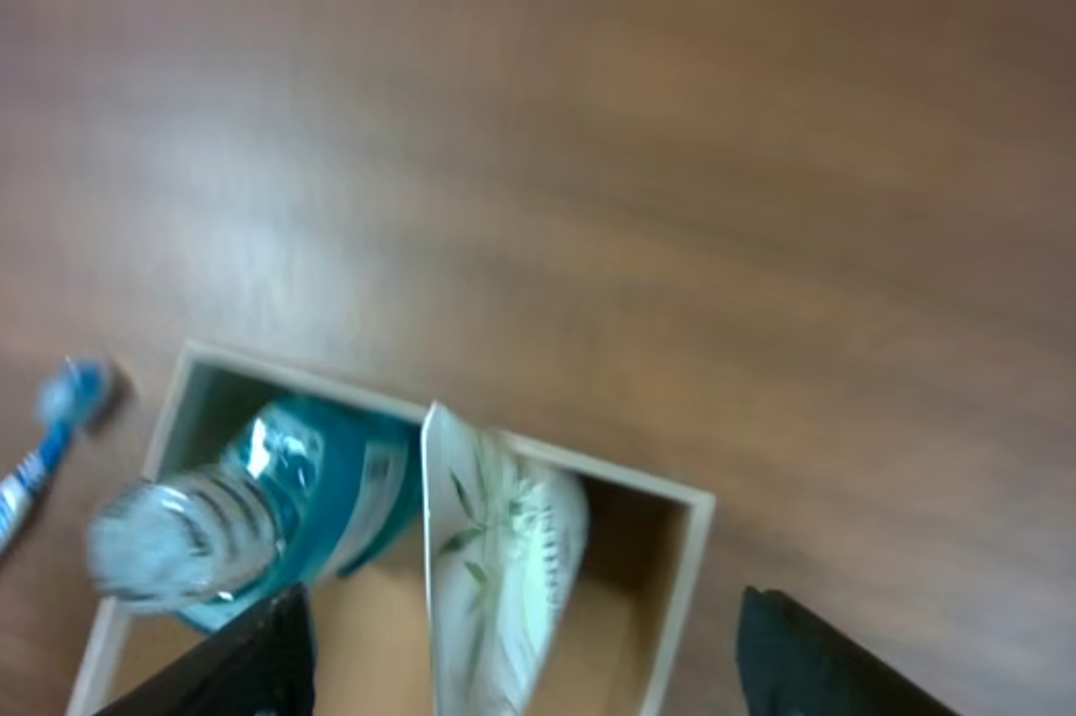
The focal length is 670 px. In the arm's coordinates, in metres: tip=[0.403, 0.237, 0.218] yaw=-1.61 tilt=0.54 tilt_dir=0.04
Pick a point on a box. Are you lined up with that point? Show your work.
Box: pixel (599, 694)
Spot straight below the gripper: (559, 537)
Offset right in the image ≈ 0.015 m
Offset up in the image ≈ -0.091 m
Image right, in the arm's axes = (cos(yaw), sin(yaw)) = (cos(-1.61), sin(-1.61)) = (-0.039, -0.999)
Image up, in the arm's axes = (-sin(yaw), cos(yaw)) = (0.999, -0.039)
Move = offset right × image right + offset up × image up = 0.015 × (-0.039, -0.999) + (-0.091) × (0.999, -0.039) = (-0.091, -0.011) m
Target = tip + move = (0.403, 0.237) + (-0.091, -0.011) = (0.312, 0.226) m
Distance to move = √((-0.091)² + (-0.011)²) = 0.092 m
Lined up (within 0.02 m)? 0.092 ≥ 0.02, so no
